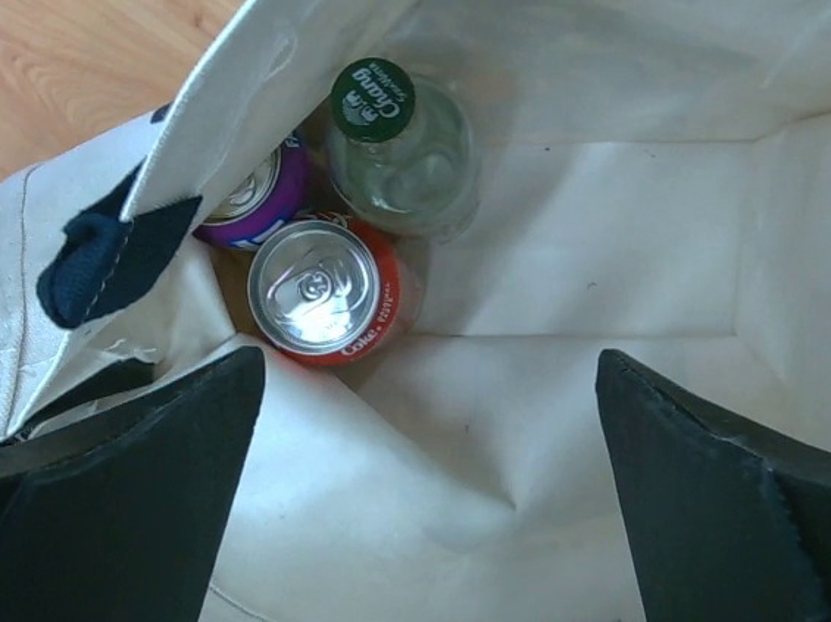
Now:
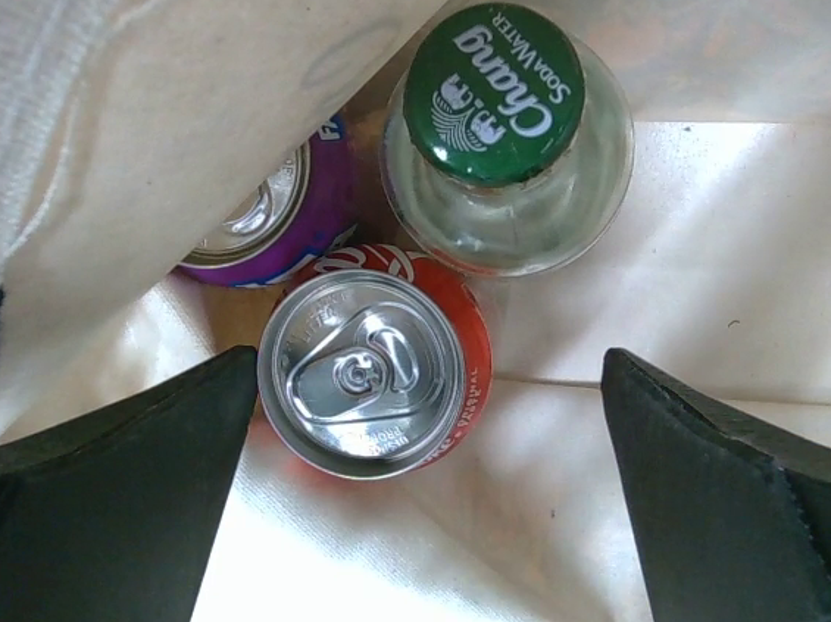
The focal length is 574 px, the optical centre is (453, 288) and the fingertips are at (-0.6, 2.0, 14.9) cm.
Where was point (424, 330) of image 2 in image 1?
[353, 257]
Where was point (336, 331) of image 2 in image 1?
[298, 261]
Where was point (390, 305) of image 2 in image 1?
[333, 243]
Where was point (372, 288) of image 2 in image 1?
[321, 234]
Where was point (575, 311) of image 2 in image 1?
[480, 282]
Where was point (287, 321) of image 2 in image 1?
[267, 258]
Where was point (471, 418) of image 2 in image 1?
[387, 318]
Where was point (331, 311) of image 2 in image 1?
[295, 249]
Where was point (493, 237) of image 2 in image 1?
[392, 194]
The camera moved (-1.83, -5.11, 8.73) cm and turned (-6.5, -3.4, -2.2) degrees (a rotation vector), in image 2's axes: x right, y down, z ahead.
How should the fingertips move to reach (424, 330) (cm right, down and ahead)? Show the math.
Match in image 1: (353, 257)
Lens distortion: small
With the camera's turn undone = (353, 257) rotated by (6.5, 3.4, 2.2) degrees = (389, 188)
Parallax in y = 188 − 330 = -142 px
Pixels from centre = 188 − 288 = -100 px
Depth = (focal length × move down − pixels from centre × move ahead) / parallax = (574 × (-5.11) − (-100) × 8.73) / (-142) = (-2933.14 − (-873)) / (-142) = -2060.14 / (-142) = 14.5 cm
Right of the camera = (x − centre x) × depth / focal length = (424 − 453) × 14.5 / 574 = -0.7 cm
Down from the camera = (y − centre y) × depth / focal length = (330 − 288) × 14.5 / 574 = 1.1 cm
From the fingertips = (right, down, depth) − fingertips = (-0.7, 1.1, 14.5) − (-0.6, 2.0, 14.9) = (-0.1, -0.9, -0.4) cm
If I closed now, would that point be between the fingertips? yes
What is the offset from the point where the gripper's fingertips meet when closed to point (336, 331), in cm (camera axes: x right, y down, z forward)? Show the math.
Match in image 1: (298, 261)
Lens distortion: small
With the camera's turn undone = (298, 261) rotated by (6.5, 3.4, 2.2) degrees = (335, 191)
Parallax in y = 191 − 331 = -140 px
Pixels from centre = 191 − 288 = -97 px
Depth = (focal length × move down − pixels from centre × move ahead) / parallax = (574 × (-5.11) − (-97) × 8.73) / (-140) = (-2933.14 − (-846.81)) / (-140) = -2086.33 / (-140) = 14.9 cm
Right of the camera = (x − centre x) × depth / focal length = (336 − 453) × 14.9 / 574 = -3.0 cm
Down from the camera = (y − centre y) × depth / focal length = (331 − 288) × 14.9 / 574 = 1.1 cm
From the fingertips = (right, down, depth) − fingertips = (-3.0, 1.1, 14.9) − (-0.6, 2.0, 14.9) = (-2.4, -0.9, 0.0) cm
If I closed now, would that point be between the fingertips? maybe
